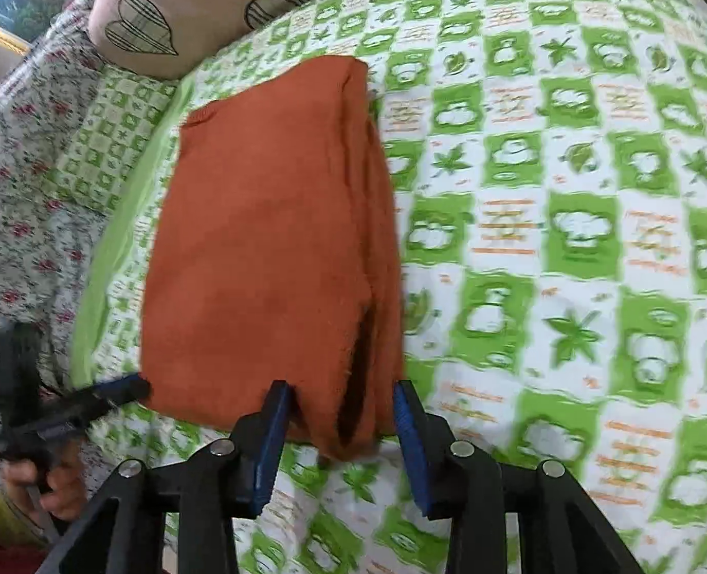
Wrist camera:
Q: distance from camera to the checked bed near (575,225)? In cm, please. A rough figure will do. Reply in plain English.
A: The checked bed near (575,225) lies at roughly 12 centimetres from the camera.
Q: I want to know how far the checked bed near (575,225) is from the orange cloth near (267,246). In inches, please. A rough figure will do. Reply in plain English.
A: In the real scene, the checked bed near (575,225) and the orange cloth near (267,246) are separated by 6 inches, point to point.
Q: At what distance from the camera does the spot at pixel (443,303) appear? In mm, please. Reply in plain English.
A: The z-distance from the camera to the spot at pixel (443,303) is 151 millimetres.
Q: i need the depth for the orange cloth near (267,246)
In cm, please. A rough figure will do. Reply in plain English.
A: The orange cloth near (267,246) lies at roughly 17 centimetres from the camera.
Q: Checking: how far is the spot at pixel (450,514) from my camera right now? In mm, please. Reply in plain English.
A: The estimated depth of the spot at pixel (450,514) from the camera is 60 millimetres.
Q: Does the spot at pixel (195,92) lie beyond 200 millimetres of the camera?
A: yes
